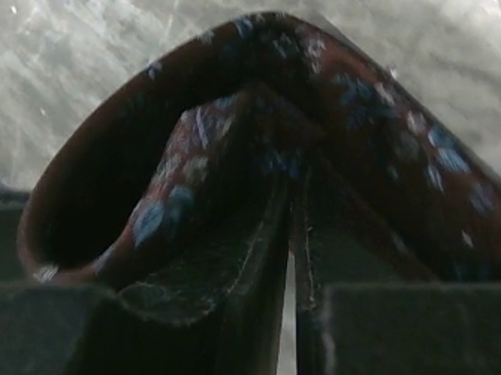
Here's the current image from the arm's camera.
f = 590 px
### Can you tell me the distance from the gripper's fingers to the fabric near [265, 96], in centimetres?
2.5

